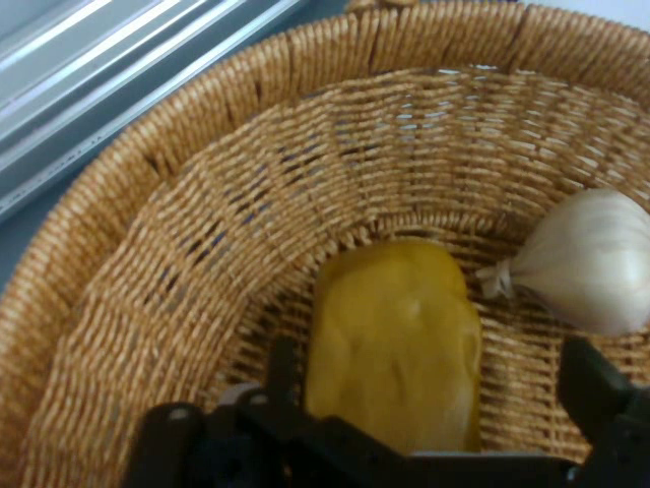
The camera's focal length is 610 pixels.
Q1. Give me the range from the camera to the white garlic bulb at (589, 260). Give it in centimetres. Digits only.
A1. 19.4

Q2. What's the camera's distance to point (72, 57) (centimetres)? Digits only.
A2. 33.9

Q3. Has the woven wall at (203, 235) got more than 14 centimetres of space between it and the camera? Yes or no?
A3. Yes

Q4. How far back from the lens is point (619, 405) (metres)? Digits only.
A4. 0.137

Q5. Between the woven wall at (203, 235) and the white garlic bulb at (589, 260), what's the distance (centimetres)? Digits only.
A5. 12.7

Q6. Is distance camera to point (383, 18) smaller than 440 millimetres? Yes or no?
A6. Yes

